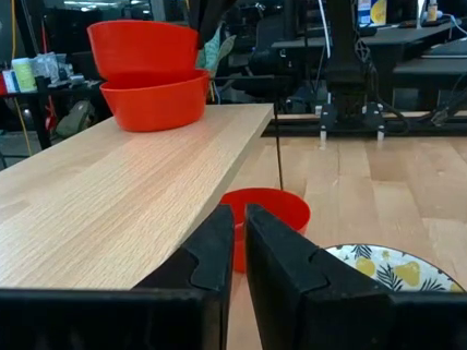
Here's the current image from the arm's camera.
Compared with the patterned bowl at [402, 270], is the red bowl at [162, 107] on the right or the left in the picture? left
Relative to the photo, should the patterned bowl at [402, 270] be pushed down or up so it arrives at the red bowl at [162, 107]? up
